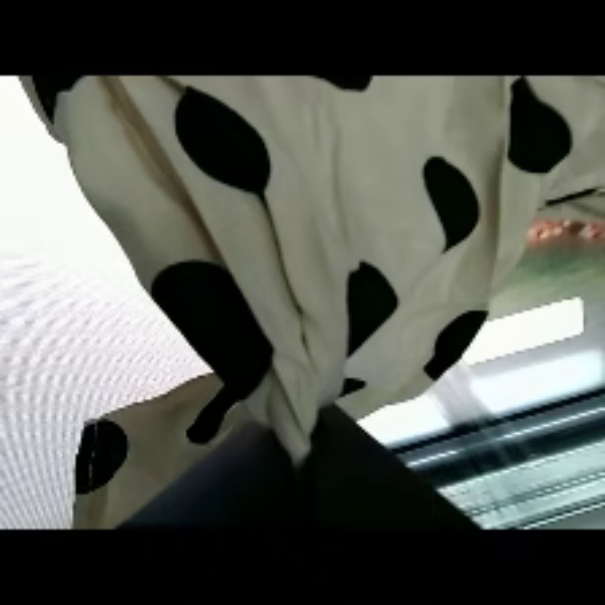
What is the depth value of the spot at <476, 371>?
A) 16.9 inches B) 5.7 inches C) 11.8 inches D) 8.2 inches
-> C
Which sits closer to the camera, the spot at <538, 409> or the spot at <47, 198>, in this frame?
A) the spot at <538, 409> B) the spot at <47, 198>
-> B
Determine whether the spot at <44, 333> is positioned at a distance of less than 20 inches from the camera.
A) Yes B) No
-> A
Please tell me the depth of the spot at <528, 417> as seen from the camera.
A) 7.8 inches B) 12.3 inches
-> B
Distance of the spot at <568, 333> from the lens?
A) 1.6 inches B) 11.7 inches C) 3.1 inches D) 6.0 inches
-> B
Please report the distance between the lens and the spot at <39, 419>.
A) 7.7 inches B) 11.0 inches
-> B
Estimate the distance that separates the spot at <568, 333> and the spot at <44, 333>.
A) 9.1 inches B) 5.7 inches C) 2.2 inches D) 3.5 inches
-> A
